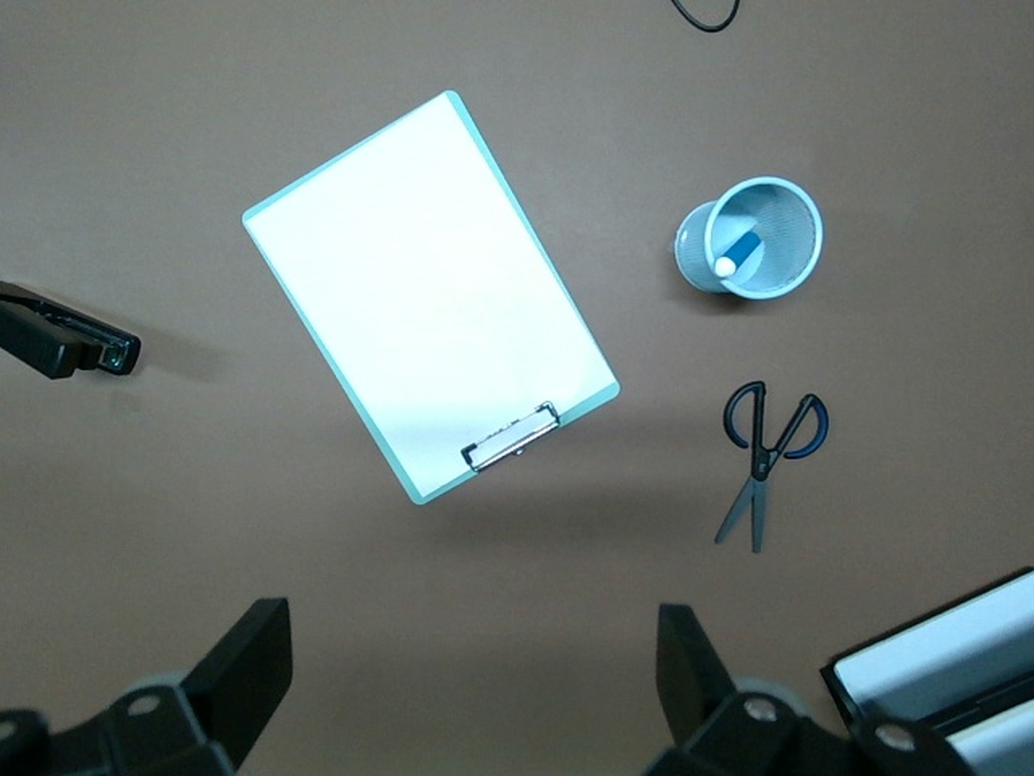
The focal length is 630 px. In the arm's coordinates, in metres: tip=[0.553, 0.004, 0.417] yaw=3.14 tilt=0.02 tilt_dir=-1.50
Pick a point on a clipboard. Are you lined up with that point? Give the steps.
Clipboard: at (404, 251)
Where the gripper would land: (505, 412)
Offset right in the image ≈ -0.088 m
Offset up in the image ≈ 0.146 m
Image right, in the arm's axes = (cos(yaw), sin(yaw)) = (cos(3.14), sin(3.14)) = (-1.000, 0.002)
Image up, in the arm's axes = (-sin(yaw), cos(yaw)) = (-0.002, -1.000)
Move = offset right × image right + offset up × image up = -0.088 × (-1.000, 0.002) + 0.146 × (-0.002, -1.000) = (0.088, -0.146) m
Target = tip + move = (0.553, 0.004) + (0.088, -0.146) = (0.641, -0.142) m
Distance to move = √(0.088² + (-0.146)²) = 0.170 m
Lined up (within 0.02 m)? 0.170 ≥ 0.02, so no
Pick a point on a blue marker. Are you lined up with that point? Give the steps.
Blue marker: at (745, 246)
Where the gripper would land: (505, 412)
Offset right in the image ≈ 0.194 m
Offset up in the image ≈ 0.139 m
Image right, in the arm's axes = (cos(yaw), sin(yaw)) = (cos(3.14), sin(3.14)) = (-1.000, 0.002)
Image up, in the arm's axes = (-sin(yaw), cos(yaw)) = (-0.002, -1.000)
Move = offset right × image right + offset up × image up = 0.194 × (-1.000, 0.002) + 0.139 × (-0.002, -1.000) = (-0.194, -0.139) m
Target = tip + move = (0.553, 0.004) + (-0.194, -0.139) = (0.359, -0.135) m
Distance to move = √((-0.194)² + (-0.139)²) = 0.239 m
Lined up (within 0.02 m)? 0.239 ≥ 0.02, so no
